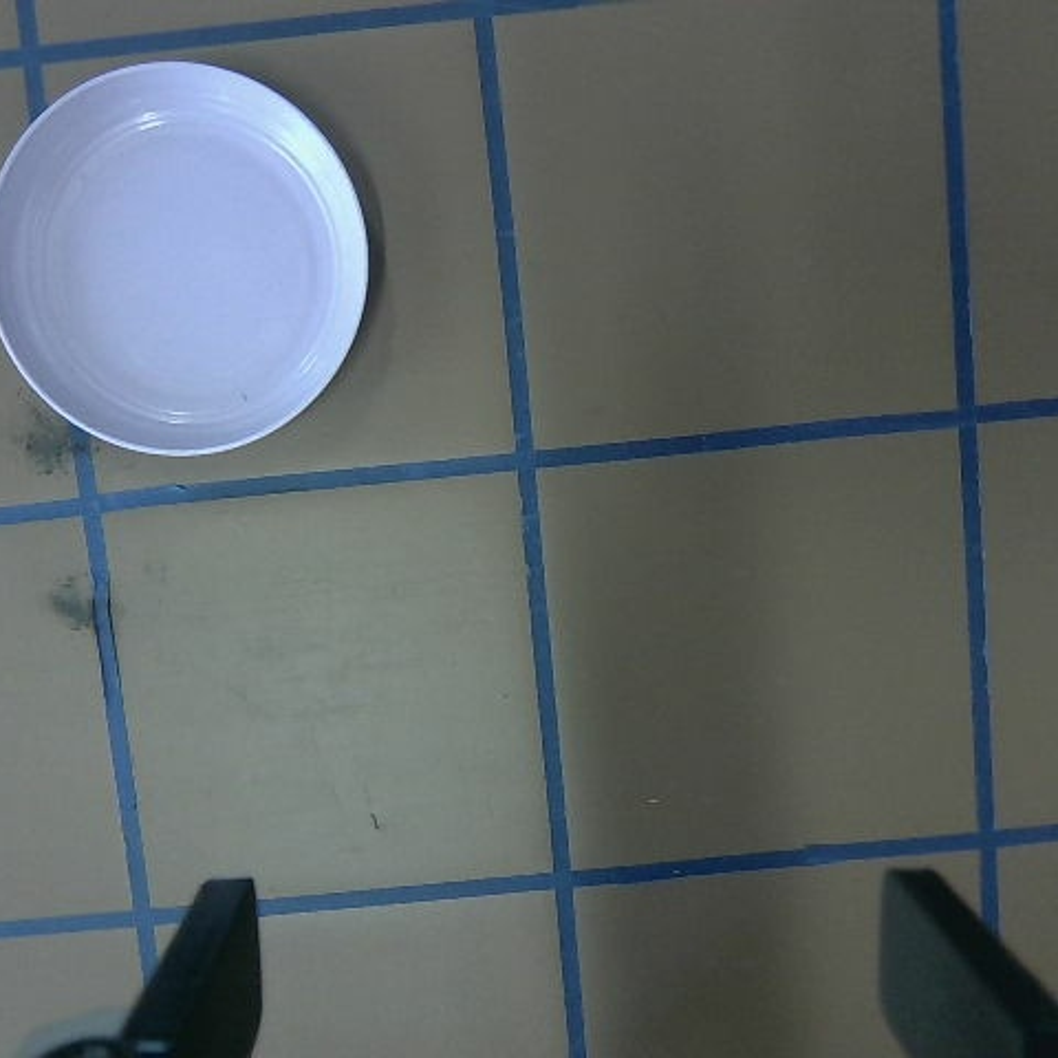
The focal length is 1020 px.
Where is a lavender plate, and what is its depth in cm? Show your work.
Pixel: (177, 256)
Endpoints: (176, 62), (176, 455)
Apparent size = 455 - 62 = 393 px
Physical size ≈ 20.0 cm
Distance from the camera = focal length × physical size / apparent size = 1020 × 20.0 / 393 = 51.9 cm
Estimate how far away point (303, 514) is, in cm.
56.0
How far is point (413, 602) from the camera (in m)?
0.564
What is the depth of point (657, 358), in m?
0.552
